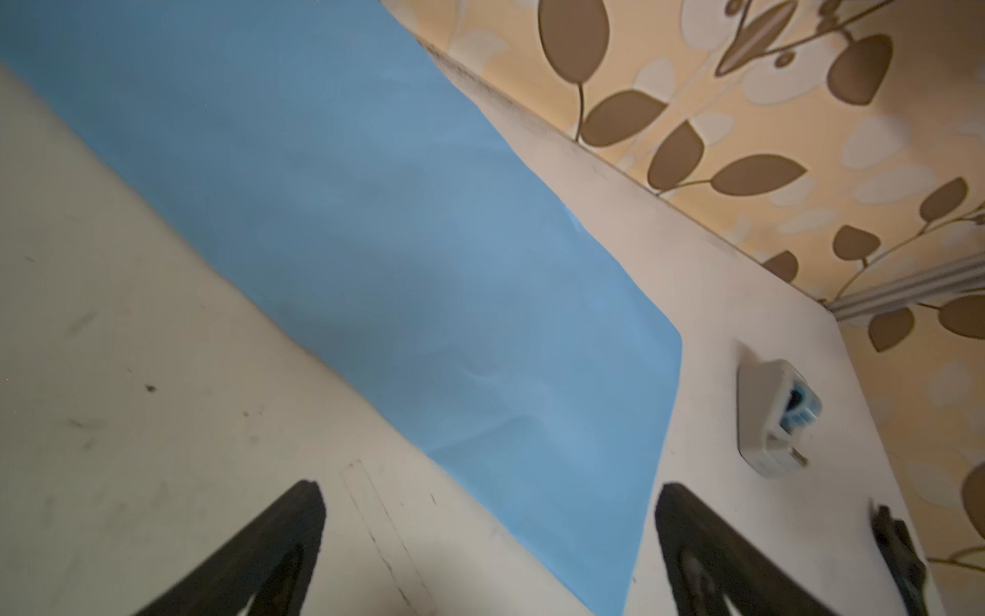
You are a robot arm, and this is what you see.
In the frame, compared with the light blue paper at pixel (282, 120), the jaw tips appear lower.
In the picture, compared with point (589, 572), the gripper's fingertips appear higher.
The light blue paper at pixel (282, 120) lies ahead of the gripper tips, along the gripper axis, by 235 mm.
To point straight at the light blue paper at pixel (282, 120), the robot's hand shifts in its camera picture up.
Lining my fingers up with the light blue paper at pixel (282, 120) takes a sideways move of 157 mm to the left.
